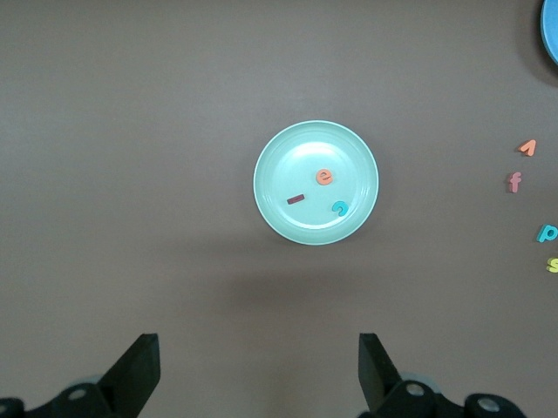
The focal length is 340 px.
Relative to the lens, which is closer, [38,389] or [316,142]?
[316,142]

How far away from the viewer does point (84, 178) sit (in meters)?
0.561

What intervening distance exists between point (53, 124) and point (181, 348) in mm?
438

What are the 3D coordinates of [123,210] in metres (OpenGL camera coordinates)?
(-0.267, 0.004, -0.568)

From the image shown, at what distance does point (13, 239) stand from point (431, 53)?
29.94 inches

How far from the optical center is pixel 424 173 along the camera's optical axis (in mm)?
554

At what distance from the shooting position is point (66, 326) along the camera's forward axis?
1.967ft

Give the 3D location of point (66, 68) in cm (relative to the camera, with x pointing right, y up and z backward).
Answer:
(-34.4, 23.2, -53.6)

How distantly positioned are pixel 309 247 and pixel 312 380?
24.9 centimetres

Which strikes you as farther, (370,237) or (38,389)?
(38,389)

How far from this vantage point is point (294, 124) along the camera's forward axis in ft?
1.791

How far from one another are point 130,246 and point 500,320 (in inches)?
25.88

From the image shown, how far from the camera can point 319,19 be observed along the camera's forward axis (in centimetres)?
52.2

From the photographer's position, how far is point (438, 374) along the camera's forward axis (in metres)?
0.605

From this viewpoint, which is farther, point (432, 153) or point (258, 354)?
point (258, 354)

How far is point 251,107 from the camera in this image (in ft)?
1.777

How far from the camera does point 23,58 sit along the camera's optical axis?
53.4 cm

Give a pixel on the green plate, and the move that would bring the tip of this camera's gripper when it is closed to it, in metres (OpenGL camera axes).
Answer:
(301,154), offset (0.042, 0.156, -0.382)
